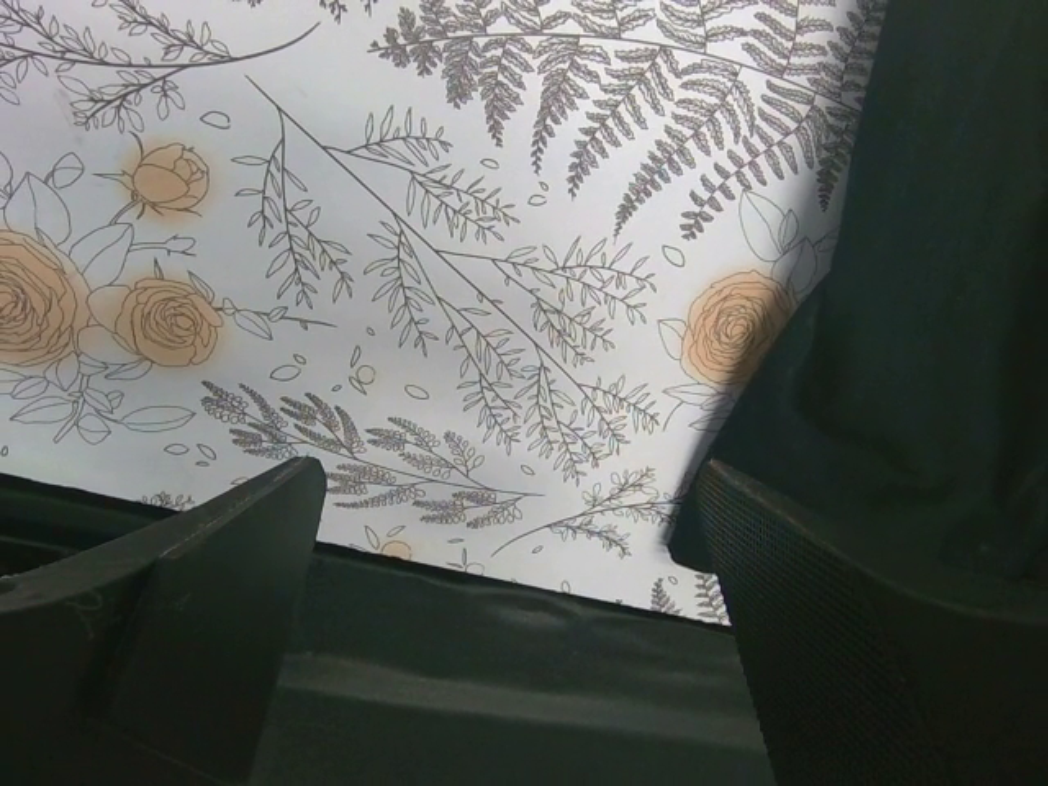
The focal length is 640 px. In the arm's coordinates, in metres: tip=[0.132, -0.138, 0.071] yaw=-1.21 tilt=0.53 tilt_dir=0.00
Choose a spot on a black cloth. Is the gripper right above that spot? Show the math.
Black cloth: at (893, 413)
Spot straight below the gripper: (470, 386)
Error right in the picture ≈ 0.144 m
Error up in the picture ≈ -0.014 m
Picture right, in the arm's axes = (cos(yaw), sin(yaw)) = (cos(-1.21), sin(-1.21)) = (0.353, -0.936)
Picture up, in the arm's axes = (-sin(yaw), cos(yaw)) = (0.936, 0.353)
Move = error right * picture right + error up * picture up = 0.144 * (0.353, -0.936) + (-0.014) * (0.936, 0.353) = (0.038, -0.140) m
Goal = tip + move = (0.132, -0.138) + (0.038, -0.140) = (0.170, -0.278) m
Distance to move = sqrt(0.038^2 + (-0.140)^2) = 0.145 m
Lined up (within 0.02 m)? 0.145 >= 0.02, so no
